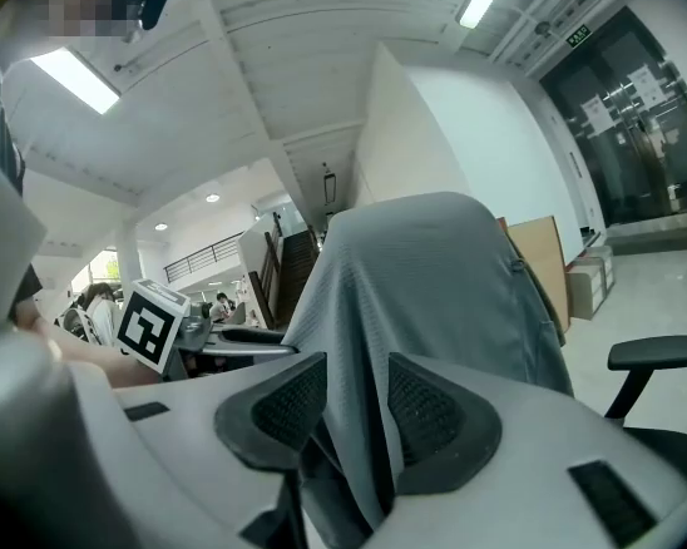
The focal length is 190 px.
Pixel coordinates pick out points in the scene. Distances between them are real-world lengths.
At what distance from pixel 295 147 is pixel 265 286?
3.146 meters

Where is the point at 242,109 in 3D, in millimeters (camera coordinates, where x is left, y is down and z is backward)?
(1082, -1678, -1437)

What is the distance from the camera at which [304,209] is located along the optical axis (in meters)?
4.484

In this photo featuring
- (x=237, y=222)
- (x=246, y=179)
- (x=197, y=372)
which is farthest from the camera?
(x=237, y=222)

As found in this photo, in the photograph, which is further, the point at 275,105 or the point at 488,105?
the point at 275,105

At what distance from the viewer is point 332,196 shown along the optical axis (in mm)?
3972

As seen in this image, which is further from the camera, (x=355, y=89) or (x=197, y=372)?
(x=355, y=89)

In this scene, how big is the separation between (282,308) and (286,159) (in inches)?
140.44

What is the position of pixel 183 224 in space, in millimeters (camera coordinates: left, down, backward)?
(7278, -2111, -7053)

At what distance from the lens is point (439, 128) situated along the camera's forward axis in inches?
39.82

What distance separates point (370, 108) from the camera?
1.762 metres

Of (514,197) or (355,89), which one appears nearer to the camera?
(514,197)

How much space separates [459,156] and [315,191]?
11.911 feet

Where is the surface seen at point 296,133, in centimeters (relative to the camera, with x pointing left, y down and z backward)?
(60.3, -171.6, -195.0)

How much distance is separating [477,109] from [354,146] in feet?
7.155

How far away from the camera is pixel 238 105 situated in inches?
53.93

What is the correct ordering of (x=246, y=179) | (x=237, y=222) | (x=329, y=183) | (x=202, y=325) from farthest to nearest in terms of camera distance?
(x=237, y=222)
(x=246, y=179)
(x=329, y=183)
(x=202, y=325)

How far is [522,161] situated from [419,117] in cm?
96.0

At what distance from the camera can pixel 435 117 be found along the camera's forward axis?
996mm

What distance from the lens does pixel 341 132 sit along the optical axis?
7.750ft

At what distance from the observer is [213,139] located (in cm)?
166.6

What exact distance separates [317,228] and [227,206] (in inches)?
181.97

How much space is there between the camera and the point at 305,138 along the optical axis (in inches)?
89.76
